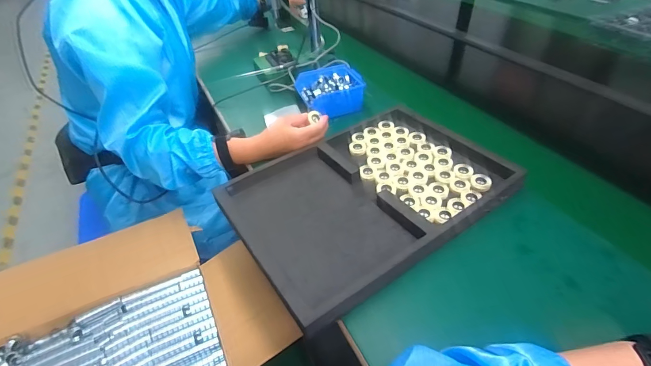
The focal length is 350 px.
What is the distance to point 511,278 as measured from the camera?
0.459 metres

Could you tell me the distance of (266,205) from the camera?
545 millimetres

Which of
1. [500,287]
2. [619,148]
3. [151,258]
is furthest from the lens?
[619,148]

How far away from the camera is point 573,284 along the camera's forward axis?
0.442 meters

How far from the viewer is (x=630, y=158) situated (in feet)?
3.218

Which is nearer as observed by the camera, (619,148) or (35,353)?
(35,353)

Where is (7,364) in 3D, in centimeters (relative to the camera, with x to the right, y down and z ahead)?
(-48.4, 27.6, 53.8)

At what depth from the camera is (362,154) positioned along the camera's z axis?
0.632m

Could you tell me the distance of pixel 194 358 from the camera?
52.6 cm

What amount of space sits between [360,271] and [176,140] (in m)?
0.385

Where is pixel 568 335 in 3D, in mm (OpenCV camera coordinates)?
(284, 178, 413)

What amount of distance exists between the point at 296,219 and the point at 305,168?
4.86 inches

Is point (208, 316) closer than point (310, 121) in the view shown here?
Yes

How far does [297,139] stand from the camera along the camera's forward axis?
2.084 feet

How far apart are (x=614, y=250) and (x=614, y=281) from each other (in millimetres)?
47

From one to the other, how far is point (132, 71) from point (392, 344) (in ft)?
1.946

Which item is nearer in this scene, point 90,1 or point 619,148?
point 90,1

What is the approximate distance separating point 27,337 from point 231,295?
13.01 inches

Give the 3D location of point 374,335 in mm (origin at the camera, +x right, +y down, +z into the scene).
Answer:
(59, 186, 429)

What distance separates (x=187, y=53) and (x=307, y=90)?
0.293 meters

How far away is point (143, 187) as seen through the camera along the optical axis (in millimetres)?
765

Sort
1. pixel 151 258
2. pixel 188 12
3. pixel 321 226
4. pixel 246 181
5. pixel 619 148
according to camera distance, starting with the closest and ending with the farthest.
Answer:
pixel 321 226 < pixel 246 181 < pixel 151 258 < pixel 188 12 < pixel 619 148

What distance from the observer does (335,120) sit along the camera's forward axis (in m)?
0.745
